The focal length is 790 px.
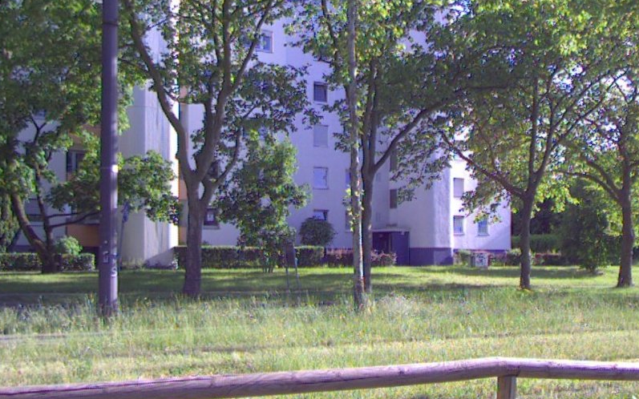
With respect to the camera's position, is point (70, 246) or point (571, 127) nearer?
point (571, 127)

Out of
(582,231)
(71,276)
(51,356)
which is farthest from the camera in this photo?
(582,231)

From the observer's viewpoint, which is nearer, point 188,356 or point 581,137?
point 188,356

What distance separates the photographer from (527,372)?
28.1 ft

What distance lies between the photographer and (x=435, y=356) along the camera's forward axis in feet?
31.3

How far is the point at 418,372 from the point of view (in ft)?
28.0

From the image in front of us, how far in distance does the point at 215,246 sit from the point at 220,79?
69.7 ft

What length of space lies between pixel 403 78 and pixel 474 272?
16.8 meters

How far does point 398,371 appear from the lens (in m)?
8.59

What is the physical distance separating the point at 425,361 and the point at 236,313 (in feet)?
20.8

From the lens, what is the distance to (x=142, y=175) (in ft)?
114

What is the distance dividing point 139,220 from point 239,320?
30.5 metres

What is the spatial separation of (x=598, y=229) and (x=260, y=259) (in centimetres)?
2231

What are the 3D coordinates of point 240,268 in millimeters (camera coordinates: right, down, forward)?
(-3588, 3065, 35927)

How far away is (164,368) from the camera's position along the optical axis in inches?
347

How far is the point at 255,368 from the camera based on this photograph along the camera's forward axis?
891 cm

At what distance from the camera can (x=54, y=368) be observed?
8051 millimetres

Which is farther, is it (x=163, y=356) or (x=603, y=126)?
(x=603, y=126)

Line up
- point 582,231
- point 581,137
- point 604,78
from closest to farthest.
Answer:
point 581,137
point 604,78
point 582,231

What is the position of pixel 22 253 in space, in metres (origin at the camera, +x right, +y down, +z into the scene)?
(-14.03, 2.48, 37.43)

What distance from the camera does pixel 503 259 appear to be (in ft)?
166

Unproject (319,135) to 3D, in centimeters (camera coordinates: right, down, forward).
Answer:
(5, -414, 5367)

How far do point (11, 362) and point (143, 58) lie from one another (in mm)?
14302
